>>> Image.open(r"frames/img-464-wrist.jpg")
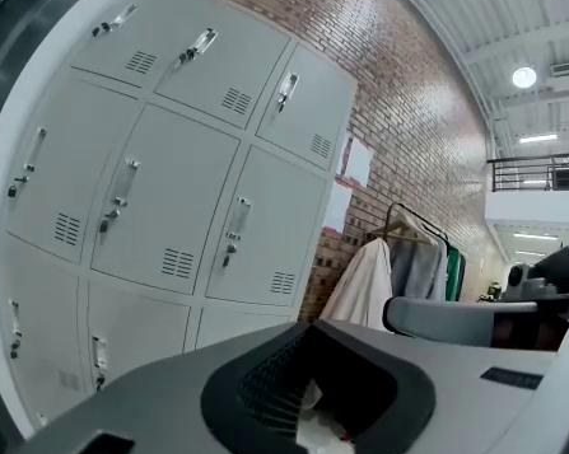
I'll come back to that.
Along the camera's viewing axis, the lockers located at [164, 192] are 416 mm out.
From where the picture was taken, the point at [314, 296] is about 1108 mm away.
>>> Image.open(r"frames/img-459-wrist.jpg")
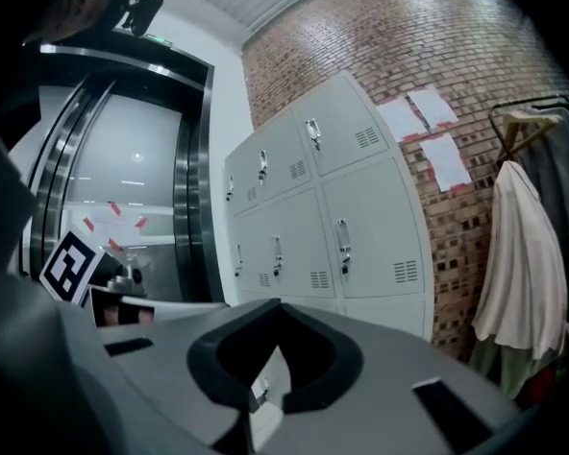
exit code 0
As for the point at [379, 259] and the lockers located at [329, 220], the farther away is the lockers located at [329, 220].
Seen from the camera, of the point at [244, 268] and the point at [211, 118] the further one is the point at [211, 118].
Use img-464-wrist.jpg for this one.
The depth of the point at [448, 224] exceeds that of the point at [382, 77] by 634 mm.
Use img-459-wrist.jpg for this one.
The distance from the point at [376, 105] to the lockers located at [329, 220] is 905 mm.
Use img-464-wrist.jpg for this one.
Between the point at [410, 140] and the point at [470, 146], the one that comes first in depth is the point at [410, 140].
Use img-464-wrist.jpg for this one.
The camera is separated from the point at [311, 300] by 1103 mm.
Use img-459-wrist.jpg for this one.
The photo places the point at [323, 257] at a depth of 507 mm.
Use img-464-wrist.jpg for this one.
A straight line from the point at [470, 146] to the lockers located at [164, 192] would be 4272 mm long.
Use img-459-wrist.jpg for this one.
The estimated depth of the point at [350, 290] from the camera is 447 mm.
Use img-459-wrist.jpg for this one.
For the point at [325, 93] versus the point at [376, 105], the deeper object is the point at [376, 105].
